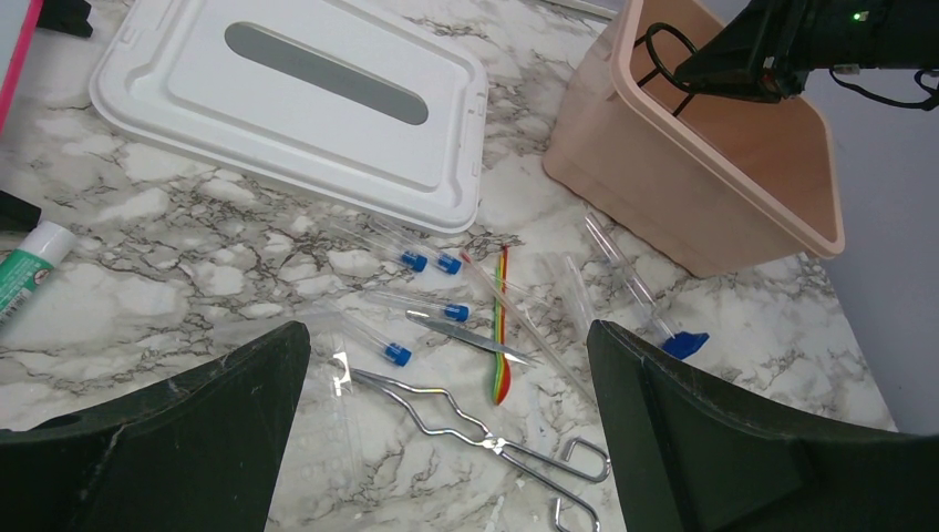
Query: To get the thin orange-red stick @ <498, 321> over to the green marker @ <28, 272>, would it have to go right or left in the image?
Result: left
Query: Camera-relative depth: does the thin orange-red stick @ <498, 321> move closer or farther to get to the green marker @ <28, 272>?
Result: closer
